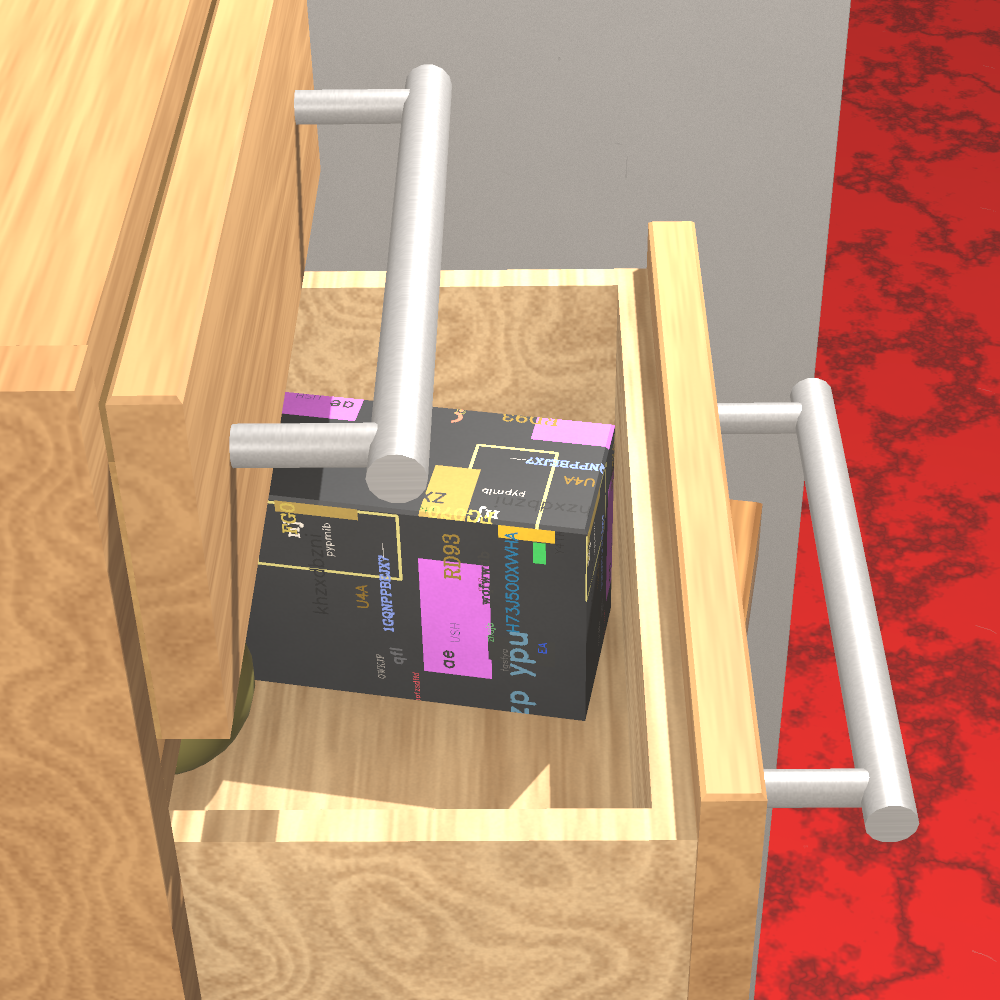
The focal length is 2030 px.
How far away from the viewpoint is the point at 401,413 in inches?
14.25

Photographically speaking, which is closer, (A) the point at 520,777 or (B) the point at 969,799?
(A) the point at 520,777

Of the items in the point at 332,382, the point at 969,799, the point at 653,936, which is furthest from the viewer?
the point at 969,799

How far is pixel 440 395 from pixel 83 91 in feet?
0.65

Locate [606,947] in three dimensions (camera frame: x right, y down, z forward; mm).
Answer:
(21, 88, 396)

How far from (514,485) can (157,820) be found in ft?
0.46

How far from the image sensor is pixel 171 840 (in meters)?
0.36

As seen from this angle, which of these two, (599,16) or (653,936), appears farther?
(599,16)

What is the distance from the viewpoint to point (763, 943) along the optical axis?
1.46 m

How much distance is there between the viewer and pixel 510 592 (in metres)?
0.46

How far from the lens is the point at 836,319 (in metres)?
2.08

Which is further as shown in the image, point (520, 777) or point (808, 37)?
point (808, 37)

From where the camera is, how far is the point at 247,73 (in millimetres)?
398

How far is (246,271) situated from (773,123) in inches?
23.13

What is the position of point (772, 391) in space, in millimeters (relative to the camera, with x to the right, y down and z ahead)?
(137, -55, 1021)

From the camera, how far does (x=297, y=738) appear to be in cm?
48.2

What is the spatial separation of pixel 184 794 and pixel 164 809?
0.11m

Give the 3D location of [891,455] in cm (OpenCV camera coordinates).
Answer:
(36.8, -4.2, 190.4)

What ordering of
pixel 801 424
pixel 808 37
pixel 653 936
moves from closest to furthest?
pixel 653 936 < pixel 801 424 < pixel 808 37

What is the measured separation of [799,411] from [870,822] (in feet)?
0.45

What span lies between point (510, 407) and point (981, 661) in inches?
47.64

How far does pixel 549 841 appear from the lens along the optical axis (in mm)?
377

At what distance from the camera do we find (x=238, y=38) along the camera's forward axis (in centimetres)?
41.0
